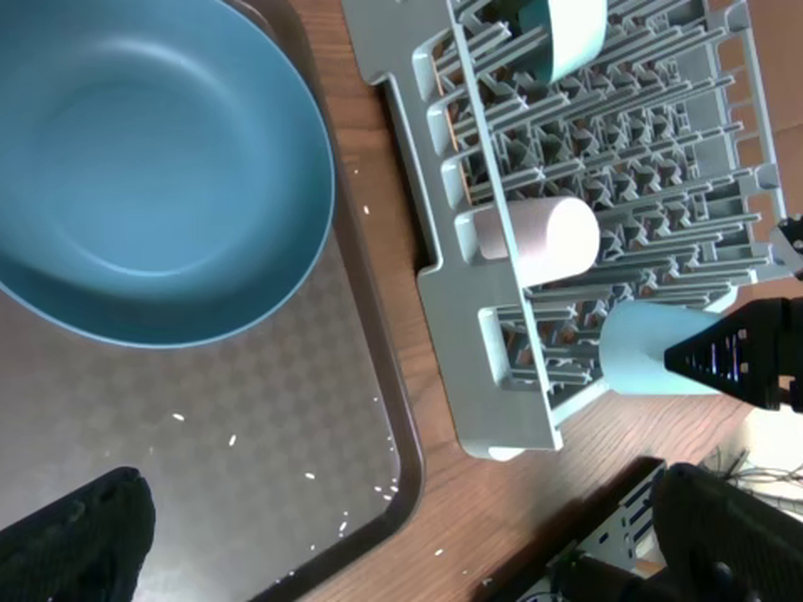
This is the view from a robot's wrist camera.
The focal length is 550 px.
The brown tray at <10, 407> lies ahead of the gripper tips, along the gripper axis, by 6.2 inches.
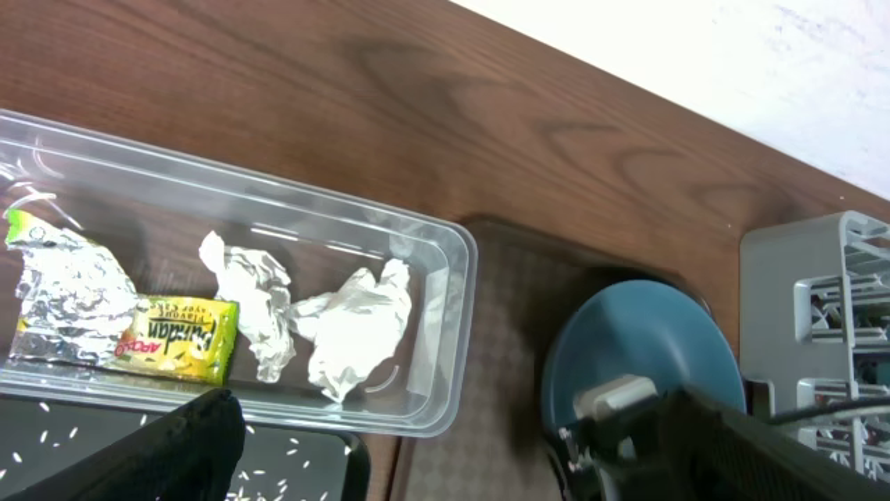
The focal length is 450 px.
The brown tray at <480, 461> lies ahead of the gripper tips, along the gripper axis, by 7.2 inches.
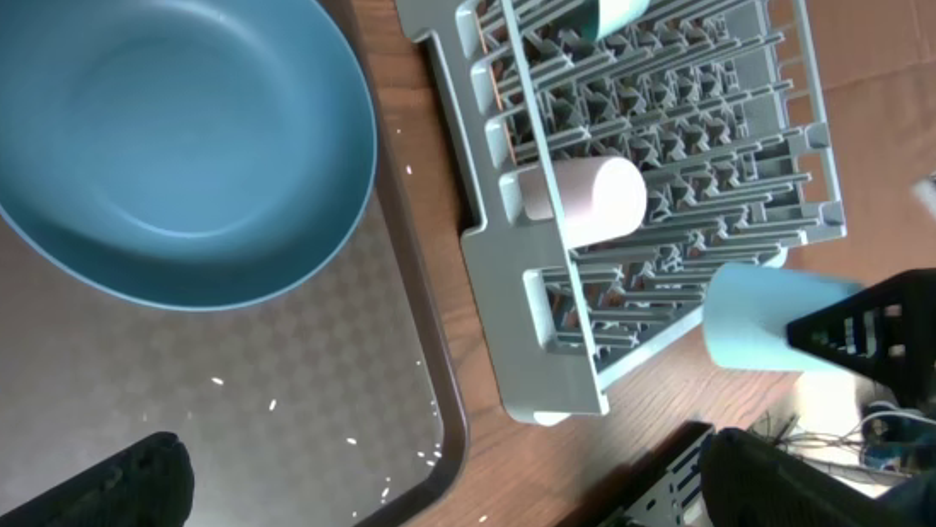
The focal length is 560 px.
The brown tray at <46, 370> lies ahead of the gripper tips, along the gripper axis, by 6.2 inches.
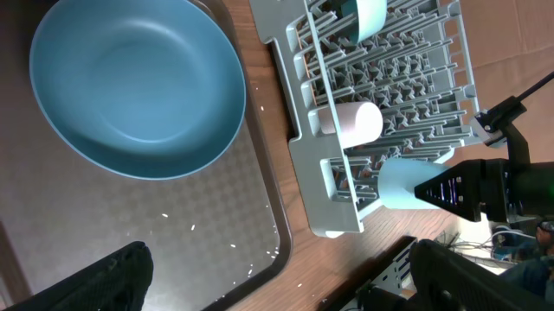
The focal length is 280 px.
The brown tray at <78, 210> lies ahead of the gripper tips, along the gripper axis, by 6.2 inches.
